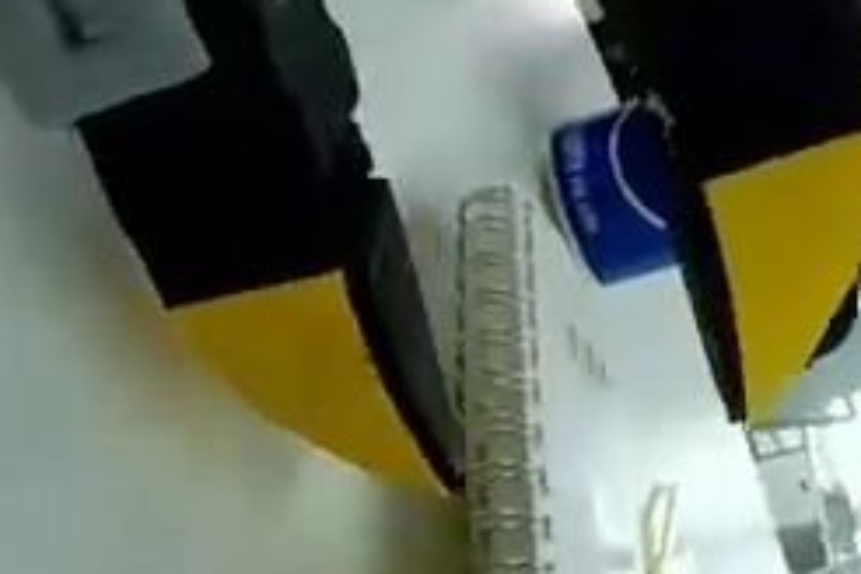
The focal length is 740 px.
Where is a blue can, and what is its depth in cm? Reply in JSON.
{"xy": [610, 159], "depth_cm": 24.1}
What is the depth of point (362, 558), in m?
0.11
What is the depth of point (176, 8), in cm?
5.4
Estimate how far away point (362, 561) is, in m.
0.11
